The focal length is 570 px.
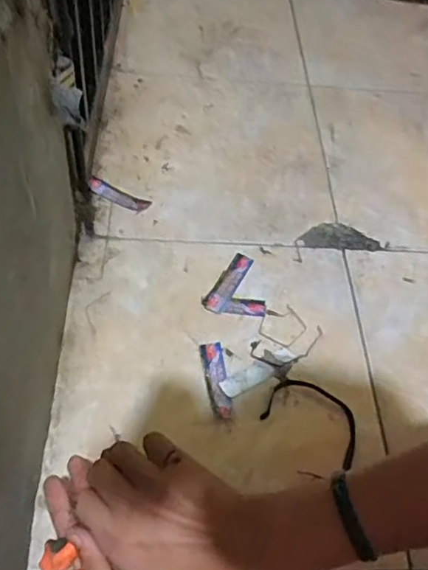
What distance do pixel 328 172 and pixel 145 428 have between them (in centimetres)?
49.6

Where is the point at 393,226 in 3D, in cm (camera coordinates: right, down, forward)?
(25.4, -8.2, 80.6)

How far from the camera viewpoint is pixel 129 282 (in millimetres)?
704

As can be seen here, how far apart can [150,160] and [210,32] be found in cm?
42.3

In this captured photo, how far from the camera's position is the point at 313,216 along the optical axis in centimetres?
80.5

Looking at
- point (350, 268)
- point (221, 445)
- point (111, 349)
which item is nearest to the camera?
point (221, 445)

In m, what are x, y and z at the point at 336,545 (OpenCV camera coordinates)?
(0.080, 0.169, 0.371)

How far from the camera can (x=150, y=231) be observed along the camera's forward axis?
30.08 inches

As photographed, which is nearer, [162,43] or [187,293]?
[187,293]

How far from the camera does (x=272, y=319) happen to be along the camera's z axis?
2.234 ft

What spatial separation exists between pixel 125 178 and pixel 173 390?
0.349 meters

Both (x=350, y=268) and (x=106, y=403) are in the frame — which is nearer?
(x=106, y=403)

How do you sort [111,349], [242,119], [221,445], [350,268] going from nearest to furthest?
[221,445], [111,349], [350,268], [242,119]

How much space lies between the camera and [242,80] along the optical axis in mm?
1013

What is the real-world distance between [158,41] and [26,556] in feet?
2.925

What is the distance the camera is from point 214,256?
74.0 centimetres

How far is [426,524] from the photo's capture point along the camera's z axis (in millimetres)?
359

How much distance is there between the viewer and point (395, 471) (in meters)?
0.368

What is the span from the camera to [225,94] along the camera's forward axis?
99.4 cm

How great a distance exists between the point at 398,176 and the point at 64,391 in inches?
23.30

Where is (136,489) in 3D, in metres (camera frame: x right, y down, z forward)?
(-0.056, 0.149, 0.417)

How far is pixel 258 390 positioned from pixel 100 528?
254 millimetres

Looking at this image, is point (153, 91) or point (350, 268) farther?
point (153, 91)
